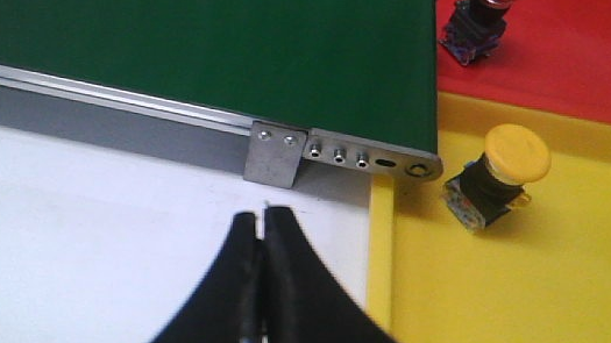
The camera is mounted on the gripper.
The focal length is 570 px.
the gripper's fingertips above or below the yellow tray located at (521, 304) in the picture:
above
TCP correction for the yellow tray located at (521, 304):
right by 15.7 cm; down by 17.2 cm
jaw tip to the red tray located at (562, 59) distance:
44.8 cm
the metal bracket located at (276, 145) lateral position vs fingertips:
right by 0.6 cm
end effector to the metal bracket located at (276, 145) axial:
21.7 cm
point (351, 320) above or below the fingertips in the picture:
below
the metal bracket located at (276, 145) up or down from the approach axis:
down
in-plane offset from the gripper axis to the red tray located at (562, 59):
right by 24.8 cm; down by 6.8 cm
